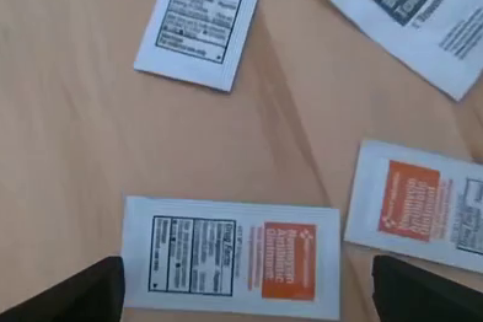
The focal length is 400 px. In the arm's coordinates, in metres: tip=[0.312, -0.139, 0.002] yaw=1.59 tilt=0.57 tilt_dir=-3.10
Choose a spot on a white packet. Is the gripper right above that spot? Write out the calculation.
White packet: pixel (221, 257)
Going straight down, the gripper lands at: (251, 278)
Error right in the picture: about -0.008 m
Error up in the picture: about 0.006 m
Picture right, in the arm's axes = (cos(yaw), sin(yaw)) = (cos(1.59), sin(1.59)) = (-0.019, 1.000)
Picture up, in the arm's axes = (-sin(yaw), cos(yaw)) = (-1.000, -0.019)
Move = error right * picture right + error up * picture up = -0.008 * (-0.019, 1.000) + 0.006 * (-1.000, -0.019) = (-0.006, -0.008) m
New position = tip + move = (0.312, -0.139) + (-0.006, -0.008) = (0.306, -0.147) m
Distance to move = sqrt((-0.006)^2 + (-0.008)^2) = 0.010 m
Lined up (within 0.02 m)? 0.010 < 0.02, so yes
